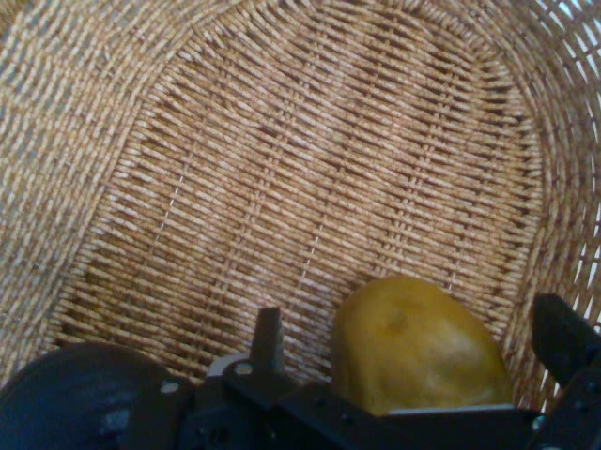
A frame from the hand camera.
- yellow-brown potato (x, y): [419, 343]
